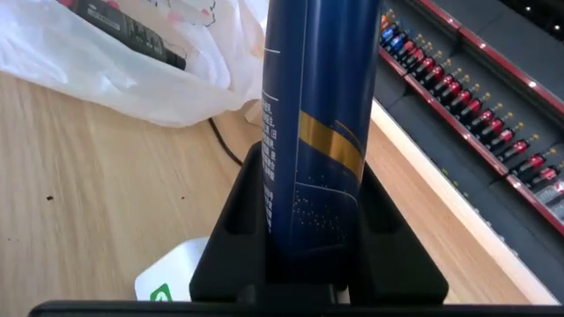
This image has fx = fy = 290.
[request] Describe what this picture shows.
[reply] A black gripper holds a dark blue cylinder with a gold stripe above a wooden surface, with a white plastic bag on the left and shelves of small bottles on the right.
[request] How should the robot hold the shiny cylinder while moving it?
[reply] Firmly around its sides, without crushing it.
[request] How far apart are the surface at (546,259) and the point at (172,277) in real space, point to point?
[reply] Around 2.044 meters, point to point.
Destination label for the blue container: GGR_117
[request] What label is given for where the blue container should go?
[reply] The blue container should go to GGR_117.
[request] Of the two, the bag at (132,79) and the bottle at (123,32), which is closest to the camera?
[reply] The closer one is the bag.
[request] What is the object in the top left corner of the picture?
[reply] It is a white plastic bag with a dark container in it.
